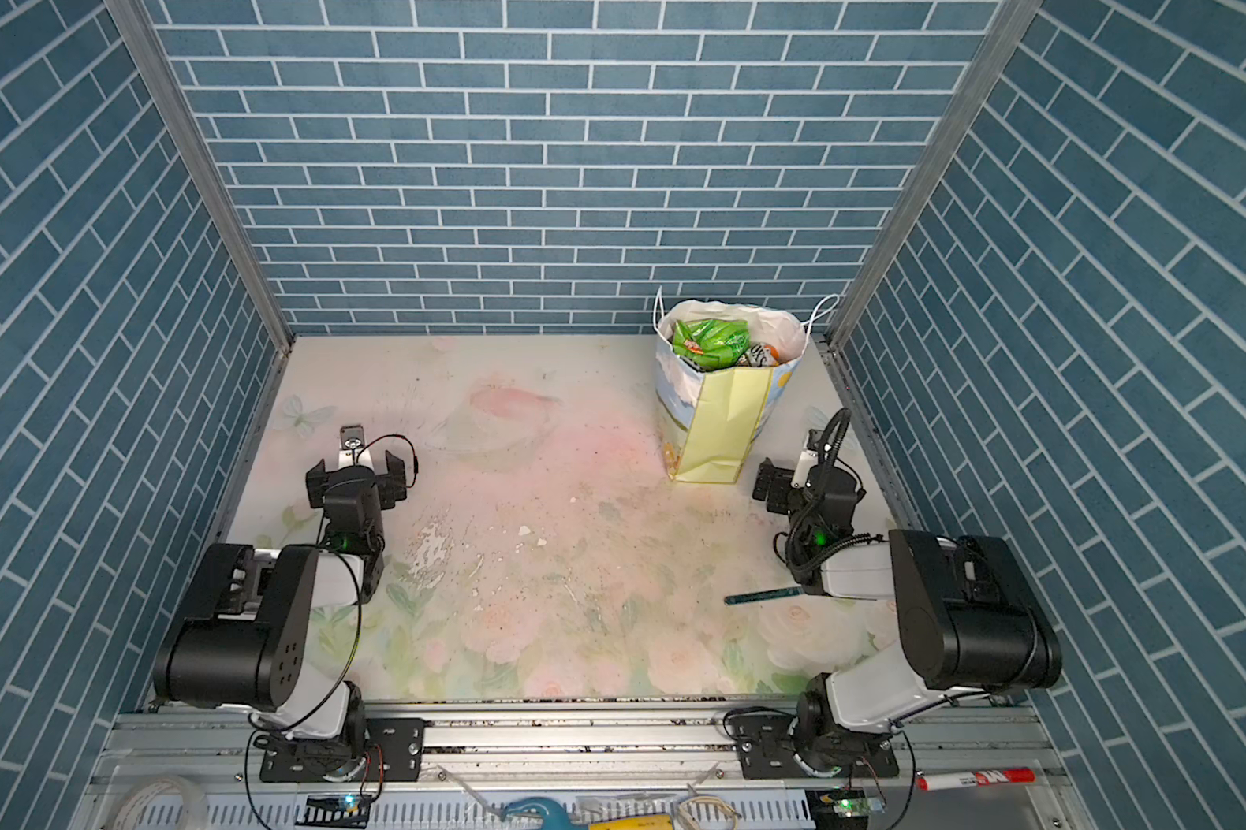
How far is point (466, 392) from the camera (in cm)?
115.6
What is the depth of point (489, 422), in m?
1.104
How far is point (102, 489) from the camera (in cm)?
75.4
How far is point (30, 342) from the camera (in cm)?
65.3
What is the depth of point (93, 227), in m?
0.746
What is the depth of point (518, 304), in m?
1.227
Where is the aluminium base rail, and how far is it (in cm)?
(645, 753), 76.3 cm
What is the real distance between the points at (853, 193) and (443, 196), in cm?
72.8
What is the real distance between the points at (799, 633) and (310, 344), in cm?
106.3
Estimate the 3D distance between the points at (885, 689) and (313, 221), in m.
1.089
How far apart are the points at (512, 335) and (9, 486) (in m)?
0.850
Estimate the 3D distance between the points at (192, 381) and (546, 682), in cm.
73.5
